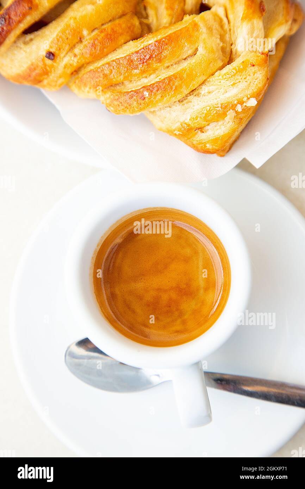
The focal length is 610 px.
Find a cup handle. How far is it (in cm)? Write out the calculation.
Position in the image: (191, 395)
Opposite edges: (186, 367), (197, 426)
Apparent size = sqrt((197 - 186)^2 + (426 - 367)^2) = 60 px
Physical size: about 2.0 cm
Distance from the camera = focal length * physical size / apparent size = 610 * 2.0 / 60 = 20.3 cm
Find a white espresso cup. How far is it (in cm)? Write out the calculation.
Position in the image: (145, 353)
Opposite edges: (130, 186), (198, 425)
Apparent size = sqrt((198 - 130)^2 + (425 - 186)^2) = 248 px
Physical size: about 8.6 cm
Distance from the camera = focal length * physical size / apparent size = 610 * 8.6 / 248 = 21.2 cm
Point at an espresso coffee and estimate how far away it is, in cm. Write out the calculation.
Position in the image: (161, 277)
Opposite edges: (113, 225), (208, 328)
Apparent size = sqrt((208 - 113)^2 + (328 - 225)^2) = 140 px
Physical size: about 5.4 cm
Distance from the camera = focal length * physical size / apparent size = 610 * 5.4 / 140 = 23.5 cm
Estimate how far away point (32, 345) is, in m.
0.252
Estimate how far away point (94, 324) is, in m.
0.212
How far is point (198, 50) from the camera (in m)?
0.215
